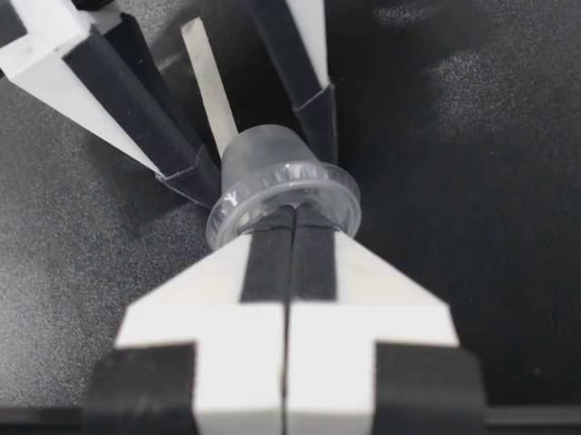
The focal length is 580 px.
the point at (467, 120) camera depth:
19 cm
the point at (63, 351) range from camera:
21 cm
the point at (475, 194) to the point at (551, 83) straight line:
4 cm
the point at (449, 200) to the point at (467, 120) dist:
3 cm
camera range to the point at (557, 254):
17 cm
